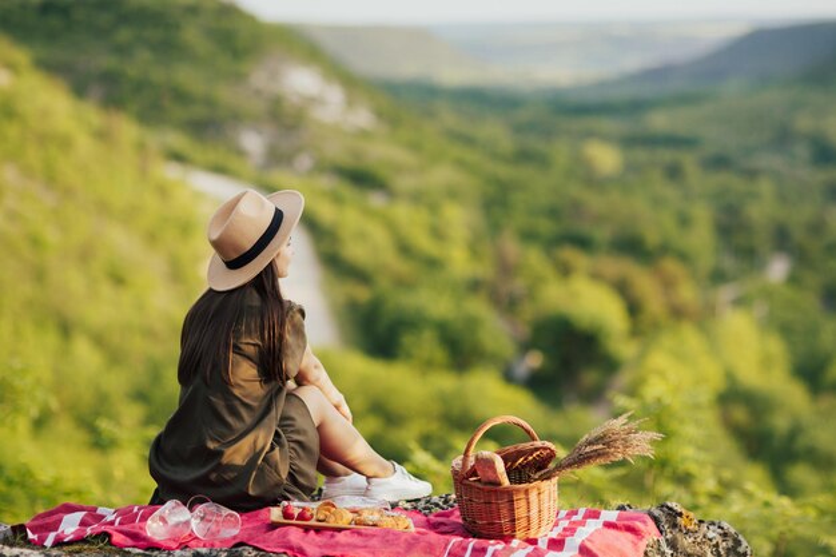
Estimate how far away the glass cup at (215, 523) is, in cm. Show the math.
Edge pixels: (190, 521), (241, 521)
True span: about 24.3 cm
Span in the image = 241 - 190 = 51 px
Focal length: about 1040 px
Depth = focal length * true span / span in the image = 1040 * 24.3 / 51 = 495.5 cm
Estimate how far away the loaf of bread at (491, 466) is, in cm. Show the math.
Edge pixels: (474, 467), (505, 468)
True span: about 14.4 cm
Span in the image = sqrt((505 - 474)^2 + (468 - 467)^2) = 31 px
Depth = focal length * true span / span in the image = 1040 * 14.4 / 31 = 483.1 cm
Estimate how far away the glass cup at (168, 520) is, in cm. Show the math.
Edge pixels: (146, 521), (191, 521)
True span: about 21.3 cm
Span in the image = 191 - 146 = 45 px
Depth = focal length * true span / span in the image = 1040 * 21.3 / 45 = 492.3 cm
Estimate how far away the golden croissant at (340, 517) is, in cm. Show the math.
Edge pixels: (325, 517), (353, 517)
True span: about 13.2 cm
Span in the image = 353 - 325 = 28 px
Depth = focal length * true span / span in the image = 1040 * 13.2 / 28 = 490.3 cm
